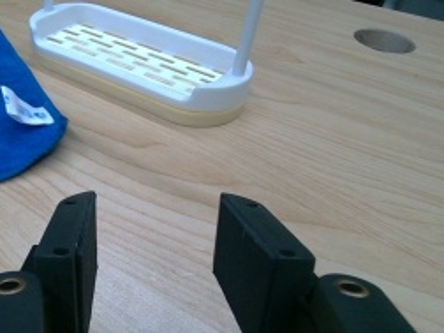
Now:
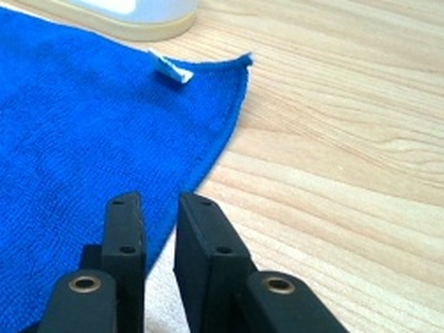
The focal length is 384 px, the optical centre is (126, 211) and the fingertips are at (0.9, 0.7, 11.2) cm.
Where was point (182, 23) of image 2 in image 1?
[233, 112]
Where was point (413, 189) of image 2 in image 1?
out of view
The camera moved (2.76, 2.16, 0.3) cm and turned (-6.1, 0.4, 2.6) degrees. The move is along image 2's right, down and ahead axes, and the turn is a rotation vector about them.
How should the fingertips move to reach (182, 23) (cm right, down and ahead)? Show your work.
Same point in image 1: (233, 112)
Lens distortion: small
Corrected for the turn = (233, 112) rotated by (6.1, -0.4, -2.6) degrees = (228, 62)
Shift in x = 228 - 182 = 46 px
Pixels from centre = 228 - 126 = 102 px
Depth = (focal length × move right - pixels from centre × move ahead) / shift = (384 × 2.76 - 102 × 0.3) / 46 = (1059.84 - 30.6) / 46 = 1029.24 / 46 = 22.4 cm
Right of the camera = (x - centre x) × depth / focal length = (182 - 126) × 22.4 / 384 = 3.3 cm
Down from the camera = (y - centre y) × depth / focal length = (23 - 211) × 22.4 / 384 = -11.0 cm
From the fingertips = (right, down, depth) - fingertips = (3.3, -11.0, 22.4) - (0.9, 0.7, 11.2) = (2.4, -11.7, 11.2) cm
Is that point where the fingertips would close? no
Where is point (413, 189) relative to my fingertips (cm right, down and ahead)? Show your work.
Same point in image 1: out of view, so can't triangulate
Depth by eye ≈ 16.0 cm
Right of the camera = (x - centre x) × depth / focal length = (413 - 126) × 16.0 / 384 = 12.0 cm
Down from the camera = (y - centre y) × depth / focal length = (189 - 211) × 16.0 / 384 = -0.9 cm
From the fingertips = (right, down, depth) - fingertips = (12.0, -0.9, 16.0) - (0.9, 0.7, 11.2) = (11.1, -1.6, 4.8) cm
Is that point where the fingertips would close? no
